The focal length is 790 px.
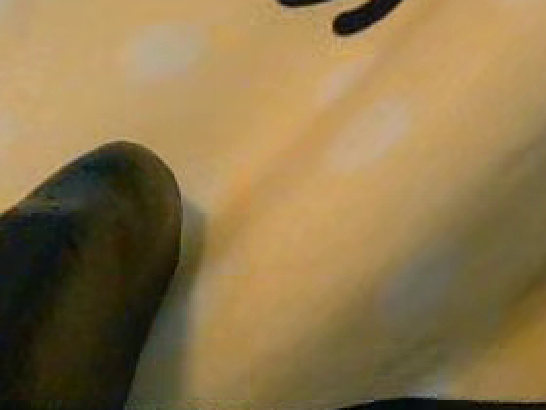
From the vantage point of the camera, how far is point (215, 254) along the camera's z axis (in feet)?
0.344

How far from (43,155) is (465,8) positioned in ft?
0.211

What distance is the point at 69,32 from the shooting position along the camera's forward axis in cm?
13.2

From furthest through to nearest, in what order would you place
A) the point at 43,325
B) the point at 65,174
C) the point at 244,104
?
the point at 244,104 > the point at 65,174 > the point at 43,325

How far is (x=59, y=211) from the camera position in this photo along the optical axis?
0.082 metres

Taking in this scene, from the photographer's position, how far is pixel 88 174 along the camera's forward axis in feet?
0.301

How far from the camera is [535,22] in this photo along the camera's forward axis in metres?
0.102

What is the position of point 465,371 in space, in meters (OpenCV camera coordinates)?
(0.026, 0.023, 0.110)

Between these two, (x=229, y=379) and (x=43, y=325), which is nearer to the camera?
(x=43, y=325)

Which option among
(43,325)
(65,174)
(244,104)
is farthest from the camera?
(244,104)

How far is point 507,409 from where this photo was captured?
111mm

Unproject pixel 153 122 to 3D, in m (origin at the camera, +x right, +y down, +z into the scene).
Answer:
(-0.018, -0.013, 0.123)

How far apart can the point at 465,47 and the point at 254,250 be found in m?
0.038

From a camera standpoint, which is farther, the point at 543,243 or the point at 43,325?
the point at 543,243

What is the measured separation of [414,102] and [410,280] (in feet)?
0.074

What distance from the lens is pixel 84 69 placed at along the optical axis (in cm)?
12.9

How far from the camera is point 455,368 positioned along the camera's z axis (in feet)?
0.359

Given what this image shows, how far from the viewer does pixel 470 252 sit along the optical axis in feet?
0.336

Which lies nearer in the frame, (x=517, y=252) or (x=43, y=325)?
(x=43, y=325)

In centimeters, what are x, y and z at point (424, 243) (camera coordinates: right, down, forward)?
(1.9, 0.5, 10.0)

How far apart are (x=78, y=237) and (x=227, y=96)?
4.9cm
